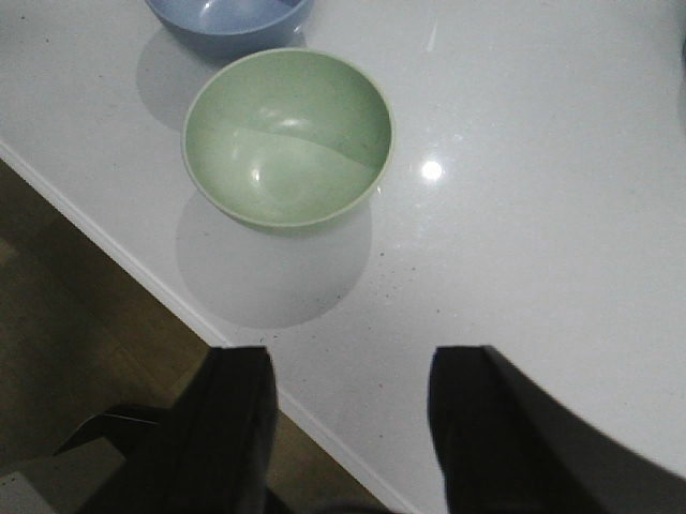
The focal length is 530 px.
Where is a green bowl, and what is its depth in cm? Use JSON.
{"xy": [289, 133], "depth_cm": 39.8}
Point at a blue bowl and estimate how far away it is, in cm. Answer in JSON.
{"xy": [249, 31], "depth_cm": 36.2}
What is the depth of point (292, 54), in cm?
35.6
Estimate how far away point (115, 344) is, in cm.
119.4
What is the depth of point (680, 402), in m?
0.325
